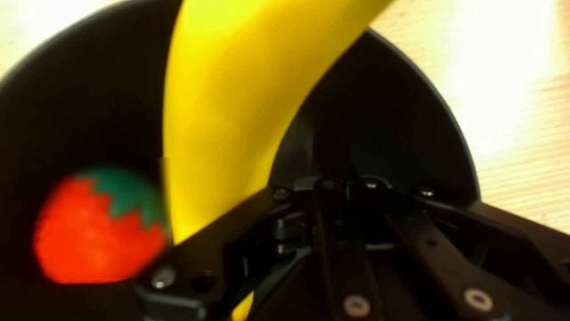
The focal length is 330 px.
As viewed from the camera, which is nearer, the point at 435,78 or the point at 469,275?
the point at 469,275

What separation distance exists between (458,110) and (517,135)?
3.5 centimetres

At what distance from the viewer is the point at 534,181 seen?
180 millimetres

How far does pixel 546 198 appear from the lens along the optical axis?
0.596ft

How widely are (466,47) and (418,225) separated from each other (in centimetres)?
12.0

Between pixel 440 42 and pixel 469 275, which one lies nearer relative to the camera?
pixel 469 275

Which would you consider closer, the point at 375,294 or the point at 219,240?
the point at 375,294

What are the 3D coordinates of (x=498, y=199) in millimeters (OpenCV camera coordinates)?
(118, 20, 181)

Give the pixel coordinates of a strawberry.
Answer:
(98, 228)

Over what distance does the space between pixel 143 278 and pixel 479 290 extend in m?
0.08

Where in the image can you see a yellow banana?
(232, 103)

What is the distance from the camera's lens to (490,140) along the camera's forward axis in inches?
6.93

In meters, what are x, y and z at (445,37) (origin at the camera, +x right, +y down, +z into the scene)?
(0.082, -0.064, 0.167)

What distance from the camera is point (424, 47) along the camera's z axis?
0.17m

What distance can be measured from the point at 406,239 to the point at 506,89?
13.2cm

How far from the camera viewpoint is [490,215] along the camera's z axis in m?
0.10

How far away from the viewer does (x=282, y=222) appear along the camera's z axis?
0.11m

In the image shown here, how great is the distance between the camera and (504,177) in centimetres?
17.9

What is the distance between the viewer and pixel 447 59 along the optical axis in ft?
0.55
